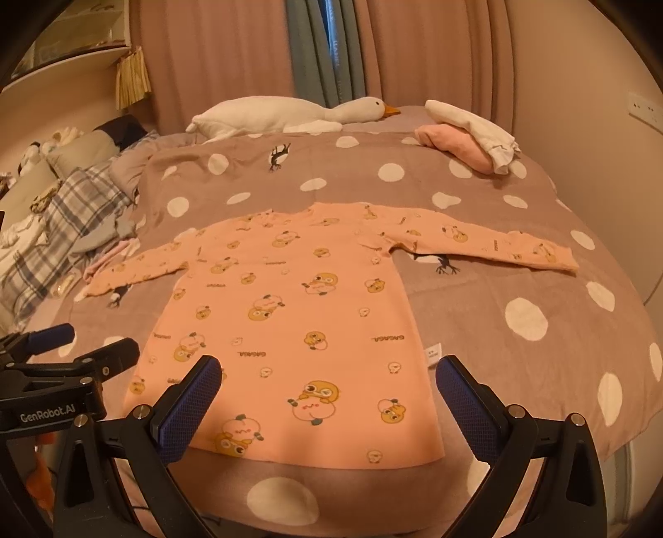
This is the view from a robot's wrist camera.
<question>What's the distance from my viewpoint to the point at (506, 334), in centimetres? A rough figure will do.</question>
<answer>25</answer>
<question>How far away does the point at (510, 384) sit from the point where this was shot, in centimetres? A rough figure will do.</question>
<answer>20</answer>
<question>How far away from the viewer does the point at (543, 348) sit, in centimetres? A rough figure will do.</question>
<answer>22</answer>
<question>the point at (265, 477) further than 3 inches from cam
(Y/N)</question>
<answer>Y.</answer>
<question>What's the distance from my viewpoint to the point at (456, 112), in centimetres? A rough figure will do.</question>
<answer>50</answer>
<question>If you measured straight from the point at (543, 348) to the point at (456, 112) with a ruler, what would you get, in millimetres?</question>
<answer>596</answer>
